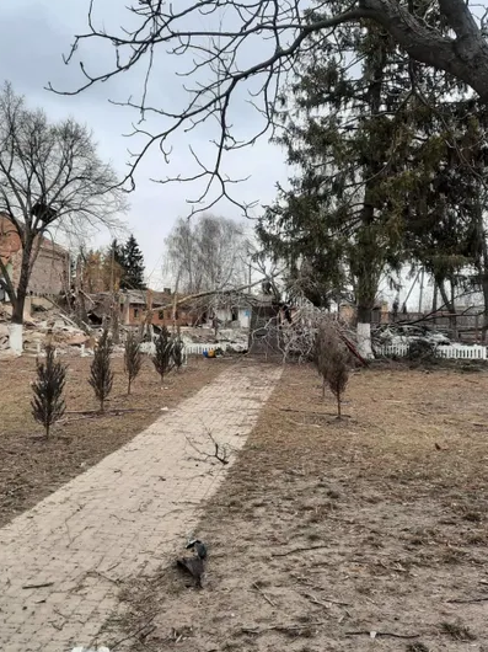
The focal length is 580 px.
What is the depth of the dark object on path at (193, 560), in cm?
368.4
